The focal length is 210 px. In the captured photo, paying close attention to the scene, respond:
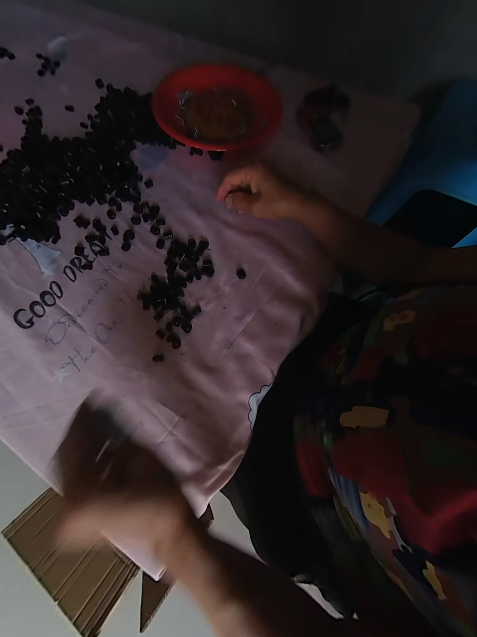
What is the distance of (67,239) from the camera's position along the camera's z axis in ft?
1.21

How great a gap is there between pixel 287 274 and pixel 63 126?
23.19 inches

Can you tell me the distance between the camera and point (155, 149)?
1.418 ft

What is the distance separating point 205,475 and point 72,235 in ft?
1.45

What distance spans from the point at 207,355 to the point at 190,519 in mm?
173

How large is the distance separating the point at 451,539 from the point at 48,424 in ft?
1.36

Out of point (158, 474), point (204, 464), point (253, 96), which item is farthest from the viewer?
point (253, 96)

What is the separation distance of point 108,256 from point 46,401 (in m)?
0.23

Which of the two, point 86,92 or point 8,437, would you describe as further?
point 86,92

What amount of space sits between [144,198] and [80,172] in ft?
0.40

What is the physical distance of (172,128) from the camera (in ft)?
1.31

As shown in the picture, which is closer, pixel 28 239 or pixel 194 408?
pixel 194 408

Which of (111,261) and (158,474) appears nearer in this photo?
(158,474)

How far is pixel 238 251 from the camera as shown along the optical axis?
35.6cm

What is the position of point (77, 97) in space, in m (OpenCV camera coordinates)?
(-0.370, -0.507, 0.478)

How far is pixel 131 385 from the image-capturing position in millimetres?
294

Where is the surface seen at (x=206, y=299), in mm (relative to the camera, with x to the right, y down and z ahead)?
(-51, -30, 330)

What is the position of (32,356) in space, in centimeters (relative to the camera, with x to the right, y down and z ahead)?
(-30.4, 5.5, 30.5)

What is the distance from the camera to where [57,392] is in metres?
0.29

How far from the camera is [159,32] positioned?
0.54m

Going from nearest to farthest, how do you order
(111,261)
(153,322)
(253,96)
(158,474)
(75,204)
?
(158,474) < (153,322) < (111,261) < (75,204) < (253,96)

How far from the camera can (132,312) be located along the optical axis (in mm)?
325

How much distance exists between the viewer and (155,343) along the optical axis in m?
0.31
